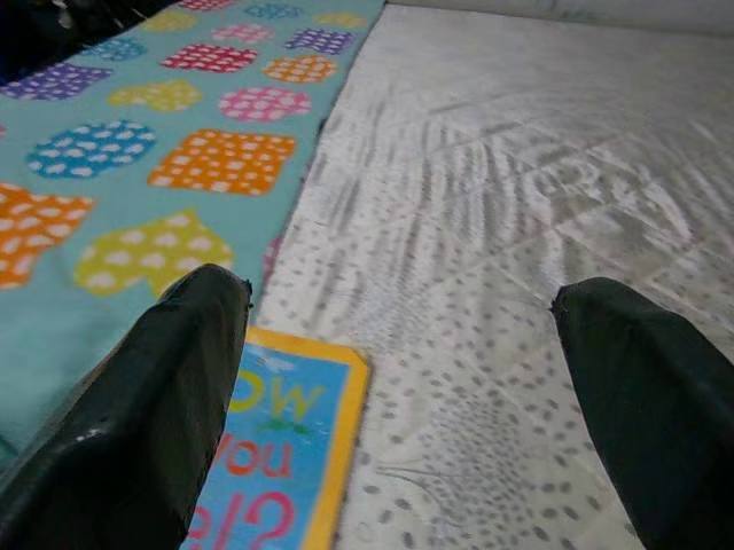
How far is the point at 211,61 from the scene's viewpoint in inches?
30.62

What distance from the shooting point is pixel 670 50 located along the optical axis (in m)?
1.02

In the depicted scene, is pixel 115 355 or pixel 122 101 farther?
pixel 122 101

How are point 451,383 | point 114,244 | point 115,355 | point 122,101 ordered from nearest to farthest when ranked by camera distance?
point 115,355
point 451,383
point 114,244
point 122,101

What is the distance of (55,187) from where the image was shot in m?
0.47

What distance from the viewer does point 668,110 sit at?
0.74 meters

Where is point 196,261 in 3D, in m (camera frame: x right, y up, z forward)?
(-0.142, 0.007, 0.394)

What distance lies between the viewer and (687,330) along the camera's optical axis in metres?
0.07

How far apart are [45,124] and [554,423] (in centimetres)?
64.3

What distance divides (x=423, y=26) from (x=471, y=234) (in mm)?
795

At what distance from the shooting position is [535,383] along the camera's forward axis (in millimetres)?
321

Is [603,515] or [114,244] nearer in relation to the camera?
[603,515]

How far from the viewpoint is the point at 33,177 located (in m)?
0.48

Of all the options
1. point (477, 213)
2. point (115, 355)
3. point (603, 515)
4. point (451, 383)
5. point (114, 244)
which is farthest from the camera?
point (477, 213)

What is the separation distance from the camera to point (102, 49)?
794 millimetres

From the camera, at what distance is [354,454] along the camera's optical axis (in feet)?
0.91

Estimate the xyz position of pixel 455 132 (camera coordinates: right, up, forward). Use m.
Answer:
(0.122, 0.186, 0.632)

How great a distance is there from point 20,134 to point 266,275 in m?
0.40

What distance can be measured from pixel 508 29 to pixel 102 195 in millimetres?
988

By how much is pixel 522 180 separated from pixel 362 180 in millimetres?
184

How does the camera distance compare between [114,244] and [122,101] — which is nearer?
[114,244]

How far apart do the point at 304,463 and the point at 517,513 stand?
119mm

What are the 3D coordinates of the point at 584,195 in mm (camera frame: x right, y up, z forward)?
(244, 83, 520)
